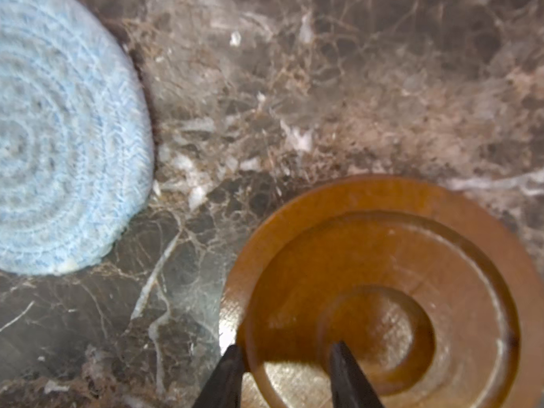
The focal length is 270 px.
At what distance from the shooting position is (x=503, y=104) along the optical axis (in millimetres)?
80

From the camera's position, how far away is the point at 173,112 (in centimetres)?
10.0

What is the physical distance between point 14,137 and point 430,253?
0.153 metres

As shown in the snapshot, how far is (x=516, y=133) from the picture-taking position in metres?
0.080

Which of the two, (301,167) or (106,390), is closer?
(301,167)

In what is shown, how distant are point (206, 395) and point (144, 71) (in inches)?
3.96

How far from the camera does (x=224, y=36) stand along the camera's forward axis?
0.302 ft

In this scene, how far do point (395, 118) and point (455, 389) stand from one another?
0.087 m

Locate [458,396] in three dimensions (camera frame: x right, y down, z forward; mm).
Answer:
(63, 61, 85)

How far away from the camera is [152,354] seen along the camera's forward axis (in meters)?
0.119

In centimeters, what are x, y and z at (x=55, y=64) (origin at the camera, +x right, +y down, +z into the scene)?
(-7.6, -4.6, 9.8)

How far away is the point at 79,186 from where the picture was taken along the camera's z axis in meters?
0.105

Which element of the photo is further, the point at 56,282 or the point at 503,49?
the point at 56,282

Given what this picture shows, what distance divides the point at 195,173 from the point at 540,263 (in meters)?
0.124

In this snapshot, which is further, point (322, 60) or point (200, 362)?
point (200, 362)

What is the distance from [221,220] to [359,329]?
0.062m

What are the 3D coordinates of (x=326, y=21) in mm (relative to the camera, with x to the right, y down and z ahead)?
(18, -55, 85)

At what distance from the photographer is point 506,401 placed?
3.16 inches

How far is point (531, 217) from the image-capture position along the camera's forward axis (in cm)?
8.3

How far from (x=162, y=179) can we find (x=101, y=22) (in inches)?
2.22

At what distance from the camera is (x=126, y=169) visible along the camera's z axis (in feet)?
0.325
